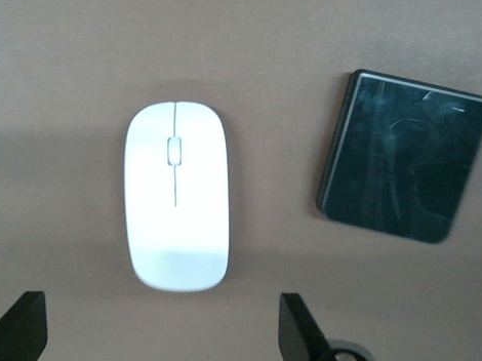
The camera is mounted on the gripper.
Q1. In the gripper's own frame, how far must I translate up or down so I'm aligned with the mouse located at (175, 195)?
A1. up 1.7 inches

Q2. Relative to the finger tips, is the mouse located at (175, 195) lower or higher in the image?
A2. higher

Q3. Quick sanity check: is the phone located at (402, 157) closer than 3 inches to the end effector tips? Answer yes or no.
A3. no

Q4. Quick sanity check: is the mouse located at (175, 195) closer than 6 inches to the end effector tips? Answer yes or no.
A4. yes

